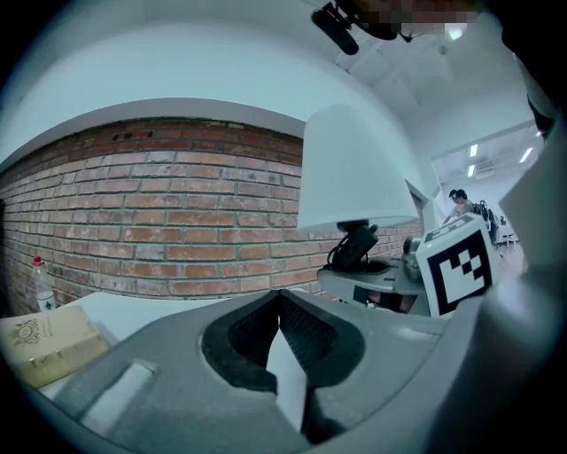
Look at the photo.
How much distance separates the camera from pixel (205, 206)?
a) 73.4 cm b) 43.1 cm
b) 43.1 cm

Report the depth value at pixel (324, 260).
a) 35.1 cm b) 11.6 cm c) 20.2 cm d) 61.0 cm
d) 61.0 cm

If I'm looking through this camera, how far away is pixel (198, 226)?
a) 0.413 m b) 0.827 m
a) 0.413 m

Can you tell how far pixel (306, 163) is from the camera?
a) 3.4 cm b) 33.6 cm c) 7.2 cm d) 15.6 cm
d) 15.6 cm

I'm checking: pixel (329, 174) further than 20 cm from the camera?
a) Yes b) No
b) No

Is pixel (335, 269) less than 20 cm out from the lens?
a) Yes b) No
a) Yes

